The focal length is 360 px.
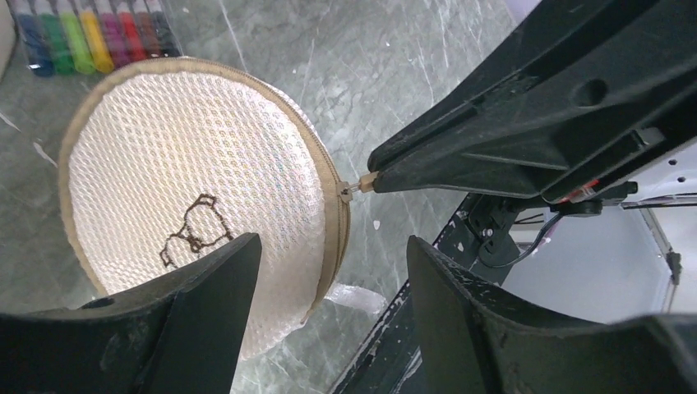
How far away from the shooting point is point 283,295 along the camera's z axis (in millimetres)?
151

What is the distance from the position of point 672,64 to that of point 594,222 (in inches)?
24.89

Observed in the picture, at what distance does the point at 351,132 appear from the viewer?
1.266 ft

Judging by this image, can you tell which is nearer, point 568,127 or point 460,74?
point 568,127

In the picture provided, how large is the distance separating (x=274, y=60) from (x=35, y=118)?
19.7 centimetres

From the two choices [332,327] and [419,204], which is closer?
[332,327]

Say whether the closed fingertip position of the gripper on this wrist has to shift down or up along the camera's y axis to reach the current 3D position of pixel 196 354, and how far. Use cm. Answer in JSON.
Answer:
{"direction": "down", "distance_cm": 2.1}

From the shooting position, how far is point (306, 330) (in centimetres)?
33.7

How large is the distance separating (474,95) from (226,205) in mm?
111

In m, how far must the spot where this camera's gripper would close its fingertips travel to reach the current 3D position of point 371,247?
0.24

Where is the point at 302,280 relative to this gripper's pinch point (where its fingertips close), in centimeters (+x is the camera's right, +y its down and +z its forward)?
(-1.3, 1.7, 0.0)

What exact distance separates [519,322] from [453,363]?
29 millimetres

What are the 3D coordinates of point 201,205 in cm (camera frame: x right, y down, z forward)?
(-6.7, 0.3, 16.2)

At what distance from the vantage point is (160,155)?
0.538ft

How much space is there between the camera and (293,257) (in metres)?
0.15

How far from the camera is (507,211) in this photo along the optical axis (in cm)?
48.8

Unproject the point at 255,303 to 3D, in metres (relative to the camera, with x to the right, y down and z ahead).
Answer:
(-0.040, 0.045, 0.154)

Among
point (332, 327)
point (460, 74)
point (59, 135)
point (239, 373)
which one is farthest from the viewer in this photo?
point (460, 74)

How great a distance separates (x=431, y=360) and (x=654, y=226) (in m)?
0.89

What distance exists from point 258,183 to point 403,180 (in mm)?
61

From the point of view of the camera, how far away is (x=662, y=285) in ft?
2.39

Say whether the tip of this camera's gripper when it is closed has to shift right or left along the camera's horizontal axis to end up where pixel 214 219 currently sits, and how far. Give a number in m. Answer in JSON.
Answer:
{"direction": "left", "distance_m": 0.054}

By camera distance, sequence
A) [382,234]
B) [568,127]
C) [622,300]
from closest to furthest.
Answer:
[568,127]
[382,234]
[622,300]

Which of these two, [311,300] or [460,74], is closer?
[311,300]

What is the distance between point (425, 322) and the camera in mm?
114

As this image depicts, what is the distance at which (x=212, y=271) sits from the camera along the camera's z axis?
0.323 ft

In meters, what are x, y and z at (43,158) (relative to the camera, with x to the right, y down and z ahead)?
(-0.219, -0.029, 0.252)
